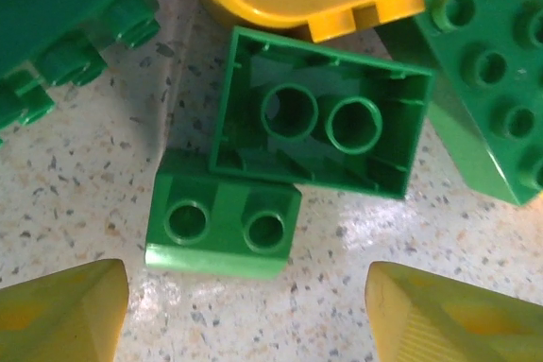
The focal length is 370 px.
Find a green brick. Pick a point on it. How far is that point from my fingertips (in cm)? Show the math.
Where the fingertips would meet: pixel (245, 281), depth: about 9.3 cm
Green brick: pixel (214, 224), depth: about 7.6 cm
Ahead = object depth - fingertip depth = 7.6 - 9.3 = -1.7 cm
Right of the fingertips: about -0.7 cm
Down from the fingertips: about -1.8 cm
Straight-line distance = sqrt(ahead^2 + right^2 + down^2) = sqrt((-1.7)^2 + (-0.7)^2 + (-1.8)^2) = 2.6 cm
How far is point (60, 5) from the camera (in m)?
0.06
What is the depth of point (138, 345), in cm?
11.0
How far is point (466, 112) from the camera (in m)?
0.09
